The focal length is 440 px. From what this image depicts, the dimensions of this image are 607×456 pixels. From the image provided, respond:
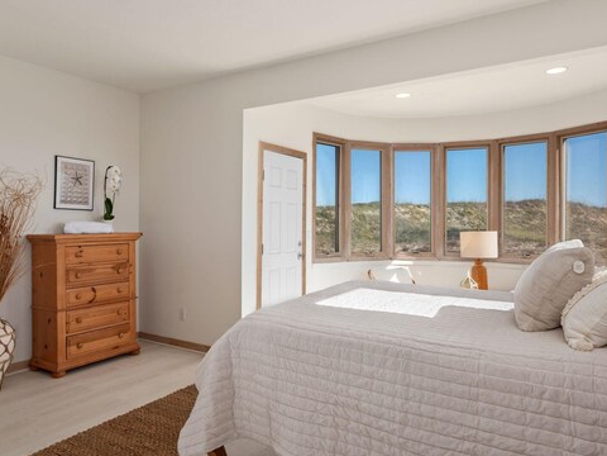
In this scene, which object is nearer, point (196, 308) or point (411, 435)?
point (411, 435)

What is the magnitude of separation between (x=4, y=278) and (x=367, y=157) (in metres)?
4.33

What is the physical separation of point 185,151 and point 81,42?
141 centimetres

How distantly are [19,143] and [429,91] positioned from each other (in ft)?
12.9

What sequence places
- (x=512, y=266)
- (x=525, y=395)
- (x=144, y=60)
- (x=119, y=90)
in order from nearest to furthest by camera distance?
(x=525, y=395) → (x=144, y=60) → (x=119, y=90) → (x=512, y=266)

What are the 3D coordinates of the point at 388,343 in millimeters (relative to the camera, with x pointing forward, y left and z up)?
(1737, -325, -444)

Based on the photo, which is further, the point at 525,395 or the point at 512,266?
the point at 512,266

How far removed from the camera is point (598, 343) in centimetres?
162

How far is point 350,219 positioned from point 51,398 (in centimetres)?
387

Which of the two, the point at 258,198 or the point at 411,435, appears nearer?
the point at 411,435

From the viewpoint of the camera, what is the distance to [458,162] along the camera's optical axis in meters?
5.89

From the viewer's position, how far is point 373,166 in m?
5.98

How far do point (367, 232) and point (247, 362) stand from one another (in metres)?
4.16

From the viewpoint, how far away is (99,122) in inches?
171

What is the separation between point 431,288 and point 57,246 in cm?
290

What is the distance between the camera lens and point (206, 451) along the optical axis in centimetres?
188

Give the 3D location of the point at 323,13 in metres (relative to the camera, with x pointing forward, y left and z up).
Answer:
(2.90, -0.13, 1.41)

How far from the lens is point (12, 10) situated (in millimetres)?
2772

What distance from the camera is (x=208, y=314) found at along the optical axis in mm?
4274

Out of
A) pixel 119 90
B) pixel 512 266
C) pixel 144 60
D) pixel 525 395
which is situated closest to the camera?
pixel 525 395

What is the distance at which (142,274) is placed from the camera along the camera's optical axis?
4762mm

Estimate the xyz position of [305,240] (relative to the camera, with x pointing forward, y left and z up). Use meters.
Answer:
(5.11, -0.02, -0.14)

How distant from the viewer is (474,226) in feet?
19.0
